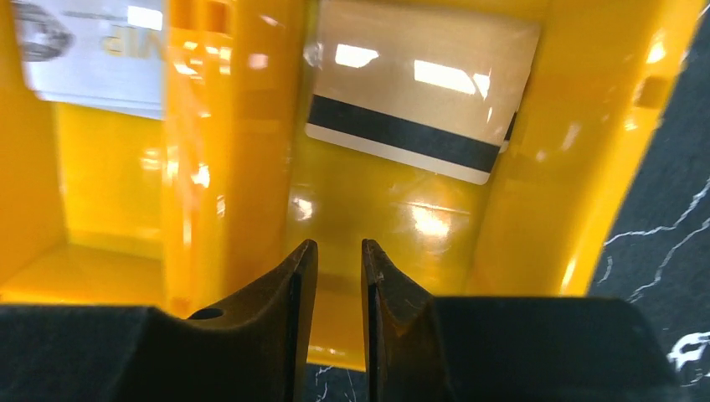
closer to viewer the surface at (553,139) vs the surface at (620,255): The surface at (553,139).
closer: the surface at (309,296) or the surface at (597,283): The surface at (309,296).
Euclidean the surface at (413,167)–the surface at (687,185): 131 millimeters.
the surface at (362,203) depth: 183 millimeters.
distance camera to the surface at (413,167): 176 millimeters.
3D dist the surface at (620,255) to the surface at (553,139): 104 millimeters.
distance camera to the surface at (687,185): 172 millimeters.
